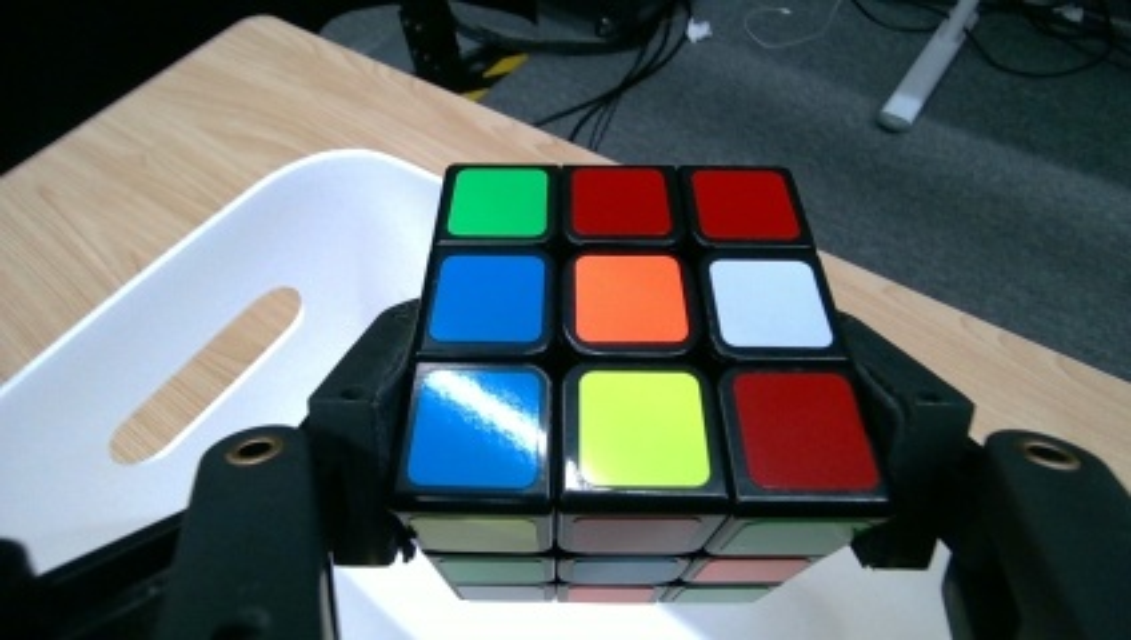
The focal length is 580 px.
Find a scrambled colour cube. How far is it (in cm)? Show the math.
Location: (628, 342)
Endpoints: (412, 384), (857, 384)
Size in the image = 857 - 412 = 445 px
True size ~ 6.2 cm
Distance = focal length * true size / size in the image = 580 * 6.2 / 445 = 8.1 cm
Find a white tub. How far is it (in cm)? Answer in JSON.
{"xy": [161, 321], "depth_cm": 18.9}
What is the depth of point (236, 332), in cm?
34.5
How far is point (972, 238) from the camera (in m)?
1.14
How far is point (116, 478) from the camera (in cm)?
20.0
